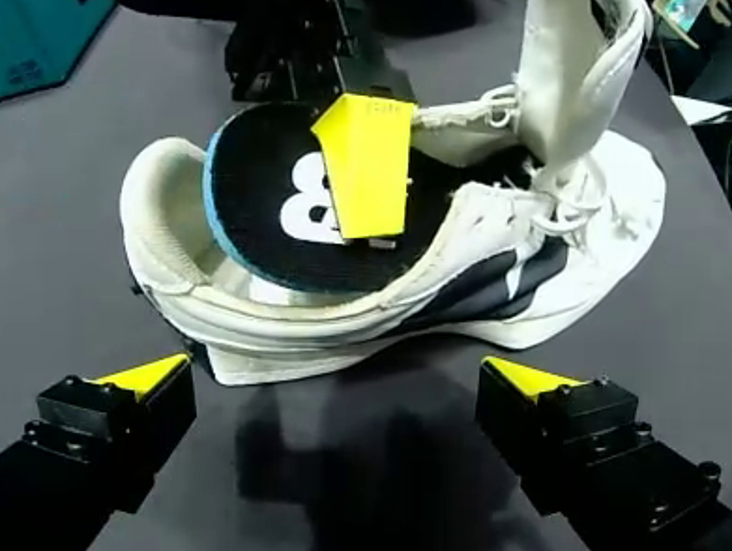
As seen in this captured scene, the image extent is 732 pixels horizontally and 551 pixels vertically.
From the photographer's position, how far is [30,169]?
0.763 ft

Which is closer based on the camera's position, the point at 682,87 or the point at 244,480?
the point at 244,480

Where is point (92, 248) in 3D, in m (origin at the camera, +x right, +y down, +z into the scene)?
(-0.177, -0.012, 0.213)

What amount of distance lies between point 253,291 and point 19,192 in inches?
10.58

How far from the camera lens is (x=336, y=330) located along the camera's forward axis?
0.411ft

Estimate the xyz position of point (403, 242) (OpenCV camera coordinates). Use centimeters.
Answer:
(1.2, -1.0, 12.3)

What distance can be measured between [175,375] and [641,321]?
0.841 ft

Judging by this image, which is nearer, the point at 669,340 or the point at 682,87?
the point at 669,340

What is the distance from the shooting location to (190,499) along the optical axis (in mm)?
167

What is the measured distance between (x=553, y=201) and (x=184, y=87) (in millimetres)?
281

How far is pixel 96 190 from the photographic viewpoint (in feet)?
0.751

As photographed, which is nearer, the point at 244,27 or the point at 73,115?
the point at 244,27

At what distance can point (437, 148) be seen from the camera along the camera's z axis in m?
0.140

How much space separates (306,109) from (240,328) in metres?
0.073

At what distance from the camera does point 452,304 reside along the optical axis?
0.135m

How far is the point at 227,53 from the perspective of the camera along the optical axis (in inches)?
5.89

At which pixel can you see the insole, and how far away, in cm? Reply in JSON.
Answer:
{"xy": [278, 195], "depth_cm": 10.8}

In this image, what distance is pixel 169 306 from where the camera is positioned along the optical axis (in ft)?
0.381
